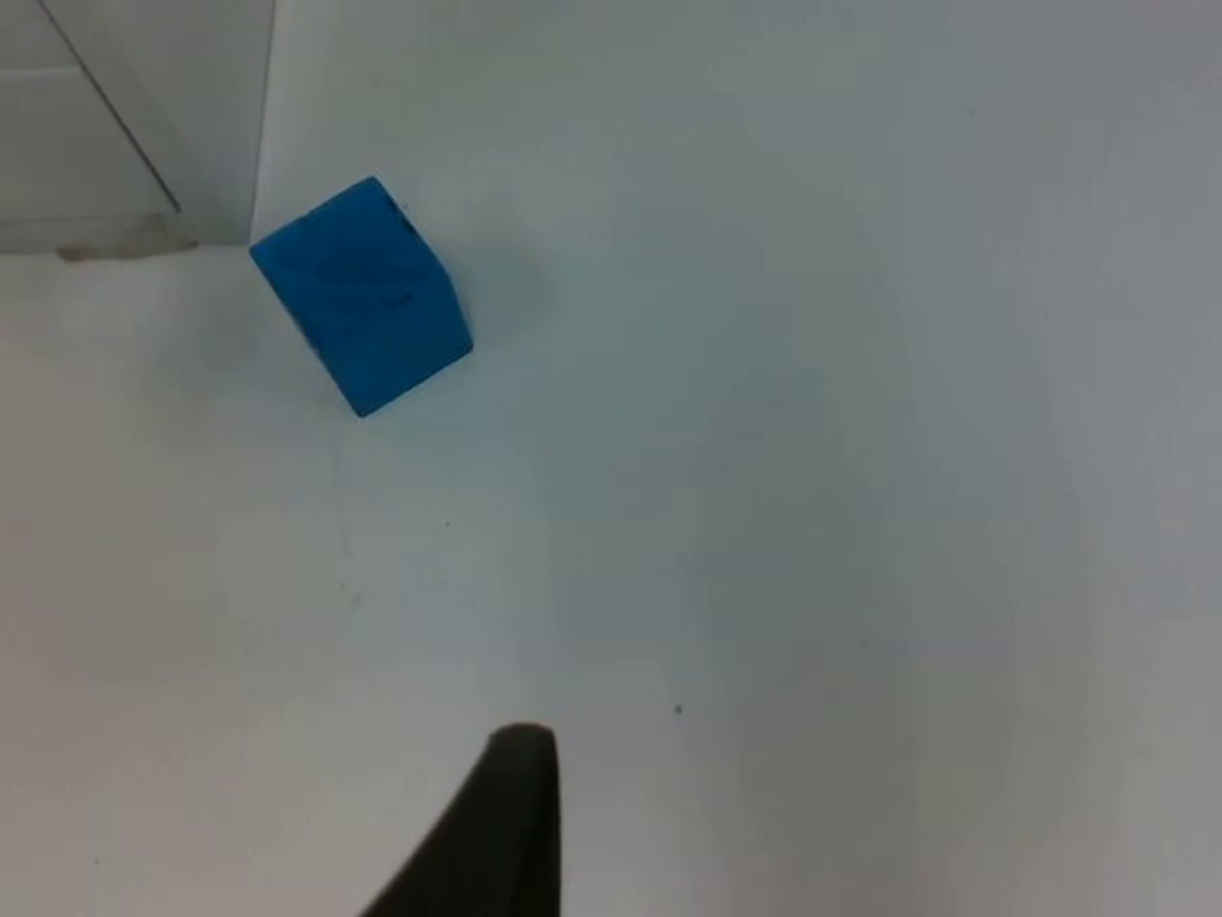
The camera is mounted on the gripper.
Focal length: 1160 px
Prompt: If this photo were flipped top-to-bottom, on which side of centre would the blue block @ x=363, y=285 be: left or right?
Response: left

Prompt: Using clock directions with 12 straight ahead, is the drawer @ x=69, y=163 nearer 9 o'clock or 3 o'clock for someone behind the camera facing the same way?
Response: 9 o'clock

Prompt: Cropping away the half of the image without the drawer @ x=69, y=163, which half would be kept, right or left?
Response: left

